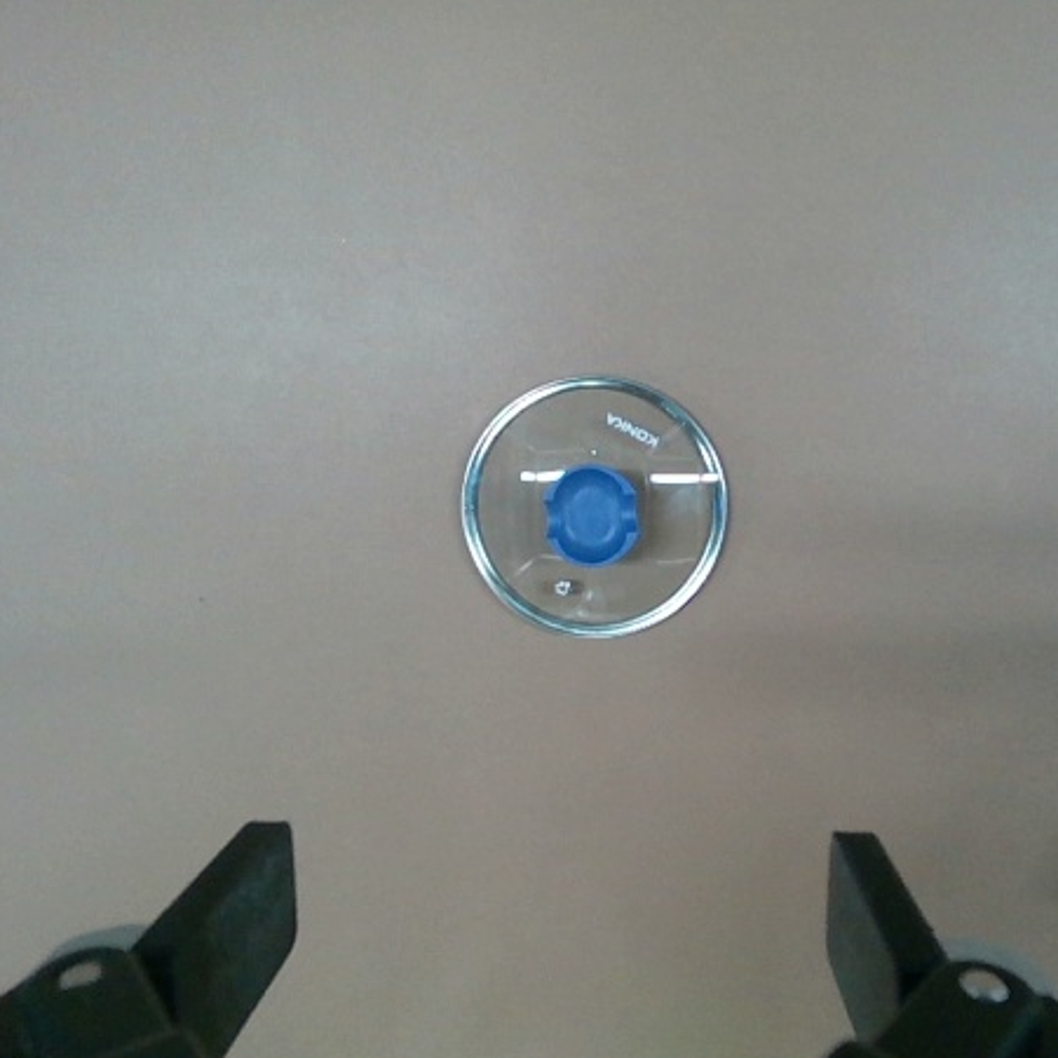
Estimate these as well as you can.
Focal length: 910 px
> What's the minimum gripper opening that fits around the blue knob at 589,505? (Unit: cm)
Just about 5.4 cm.
